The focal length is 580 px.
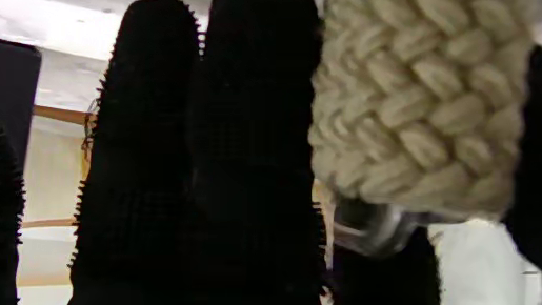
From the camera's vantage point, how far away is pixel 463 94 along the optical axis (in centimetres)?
6.5

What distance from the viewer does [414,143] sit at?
0.065m

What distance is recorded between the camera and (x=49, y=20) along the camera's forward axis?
5.56 inches

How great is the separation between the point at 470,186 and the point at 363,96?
0.60 inches

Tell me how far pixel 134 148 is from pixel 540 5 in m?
0.069

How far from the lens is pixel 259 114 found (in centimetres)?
7.5

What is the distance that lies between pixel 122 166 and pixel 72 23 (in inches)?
2.91

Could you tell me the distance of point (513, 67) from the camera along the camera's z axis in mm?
67

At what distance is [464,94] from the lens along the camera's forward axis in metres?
0.065

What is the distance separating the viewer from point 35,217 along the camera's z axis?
60.1 centimetres

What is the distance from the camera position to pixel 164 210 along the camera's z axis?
86 millimetres

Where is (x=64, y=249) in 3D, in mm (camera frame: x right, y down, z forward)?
(-225, 105, 620)

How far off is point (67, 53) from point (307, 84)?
0.141m

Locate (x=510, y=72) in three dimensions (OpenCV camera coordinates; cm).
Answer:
(2.7, -0.9, 6.7)

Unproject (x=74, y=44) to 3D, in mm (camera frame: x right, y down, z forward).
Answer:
(-61, -33, 172)

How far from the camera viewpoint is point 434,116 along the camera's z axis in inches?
2.58
